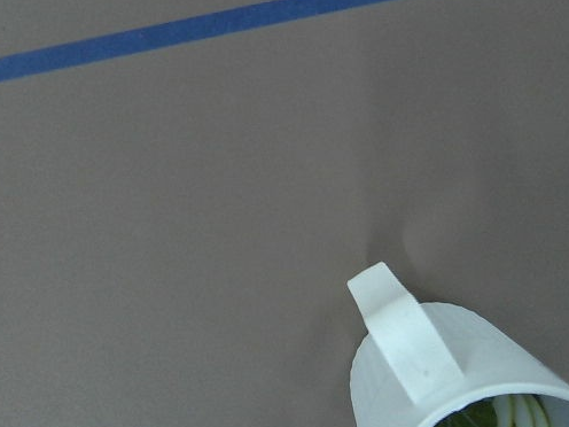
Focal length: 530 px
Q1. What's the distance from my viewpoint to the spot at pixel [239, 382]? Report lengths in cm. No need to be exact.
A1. 25 centimeters

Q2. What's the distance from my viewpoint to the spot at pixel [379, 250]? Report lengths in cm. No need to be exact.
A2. 24 centimeters

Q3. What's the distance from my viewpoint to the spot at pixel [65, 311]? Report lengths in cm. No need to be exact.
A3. 25 centimeters

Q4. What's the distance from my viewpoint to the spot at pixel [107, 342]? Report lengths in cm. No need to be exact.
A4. 25 centimeters

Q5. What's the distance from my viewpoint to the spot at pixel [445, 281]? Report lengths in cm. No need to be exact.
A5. 24 centimeters

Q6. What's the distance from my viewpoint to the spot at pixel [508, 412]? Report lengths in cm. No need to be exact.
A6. 21 centimeters

